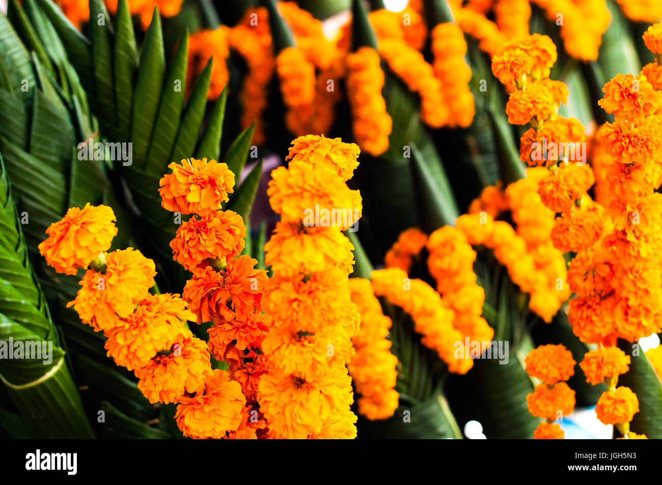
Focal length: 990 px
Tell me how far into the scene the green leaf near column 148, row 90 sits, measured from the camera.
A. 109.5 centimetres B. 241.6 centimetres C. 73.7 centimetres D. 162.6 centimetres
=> C
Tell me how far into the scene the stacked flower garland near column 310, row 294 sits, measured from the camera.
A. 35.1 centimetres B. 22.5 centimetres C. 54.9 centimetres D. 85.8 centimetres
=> C
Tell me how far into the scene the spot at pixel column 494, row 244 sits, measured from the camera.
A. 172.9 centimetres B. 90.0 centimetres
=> B
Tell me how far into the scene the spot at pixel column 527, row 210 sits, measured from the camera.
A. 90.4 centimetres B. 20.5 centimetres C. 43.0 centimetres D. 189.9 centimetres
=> A
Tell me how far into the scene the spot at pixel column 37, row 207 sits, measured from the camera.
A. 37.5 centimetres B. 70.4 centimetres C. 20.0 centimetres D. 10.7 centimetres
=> B
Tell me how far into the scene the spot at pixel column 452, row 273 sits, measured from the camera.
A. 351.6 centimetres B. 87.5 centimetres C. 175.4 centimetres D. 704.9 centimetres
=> B
